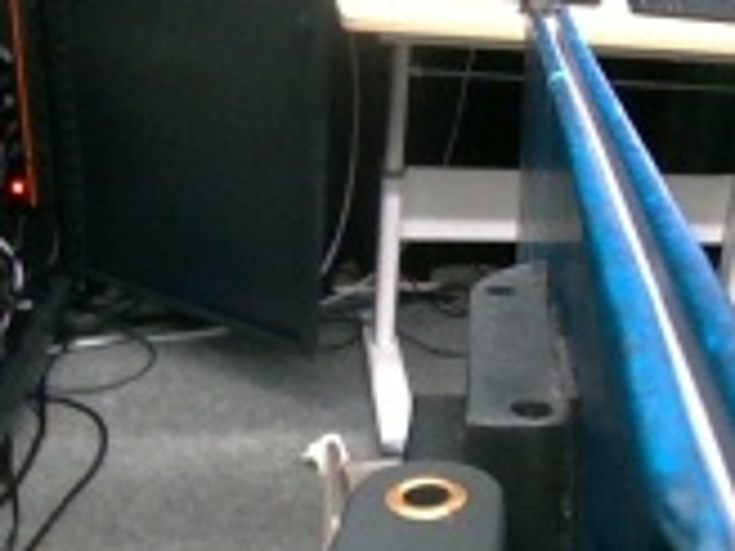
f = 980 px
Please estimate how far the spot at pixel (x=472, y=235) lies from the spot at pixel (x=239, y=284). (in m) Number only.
0.46
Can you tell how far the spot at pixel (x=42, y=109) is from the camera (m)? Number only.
1.88
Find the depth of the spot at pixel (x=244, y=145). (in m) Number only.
1.70
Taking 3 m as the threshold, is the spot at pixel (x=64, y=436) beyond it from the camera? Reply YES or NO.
NO
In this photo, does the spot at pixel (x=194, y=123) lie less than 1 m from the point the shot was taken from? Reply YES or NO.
NO
